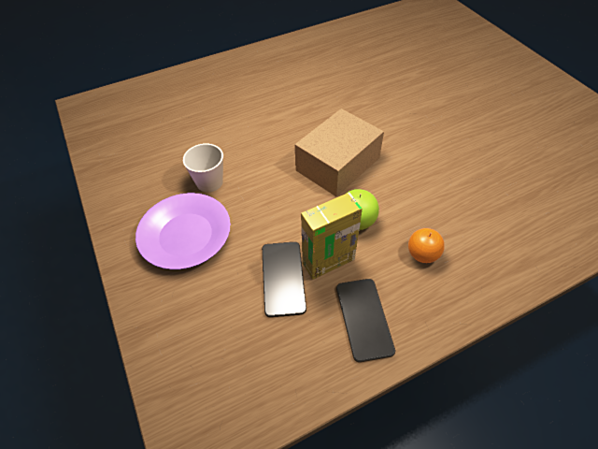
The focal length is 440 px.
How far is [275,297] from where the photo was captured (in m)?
0.788

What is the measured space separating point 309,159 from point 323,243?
249 millimetres

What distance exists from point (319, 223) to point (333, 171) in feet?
0.716

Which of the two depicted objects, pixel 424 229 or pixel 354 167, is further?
pixel 354 167

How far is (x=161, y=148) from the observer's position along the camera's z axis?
3.420 ft

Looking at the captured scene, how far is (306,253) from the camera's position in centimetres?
78.6

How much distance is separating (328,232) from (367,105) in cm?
53.0

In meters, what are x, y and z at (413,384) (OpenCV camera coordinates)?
(0.410, 0.575, 1.561)

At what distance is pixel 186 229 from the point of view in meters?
0.890

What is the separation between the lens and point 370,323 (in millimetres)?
754

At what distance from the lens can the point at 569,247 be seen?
0.848 meters

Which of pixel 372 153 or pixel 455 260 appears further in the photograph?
pixel 372 153

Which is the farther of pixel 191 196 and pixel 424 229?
pixel 191 196

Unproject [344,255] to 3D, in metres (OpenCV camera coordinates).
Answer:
(0.084, 0.058, 0.808)

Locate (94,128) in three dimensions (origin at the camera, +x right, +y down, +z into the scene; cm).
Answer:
(-51.1, -24.0, 109.1)

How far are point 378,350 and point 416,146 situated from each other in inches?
20.32

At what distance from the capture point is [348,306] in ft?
2.541

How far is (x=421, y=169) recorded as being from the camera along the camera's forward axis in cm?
98.1

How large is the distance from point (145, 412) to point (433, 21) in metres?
1.328

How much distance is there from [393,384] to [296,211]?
1.281 ft

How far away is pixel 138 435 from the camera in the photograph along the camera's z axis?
1481mm
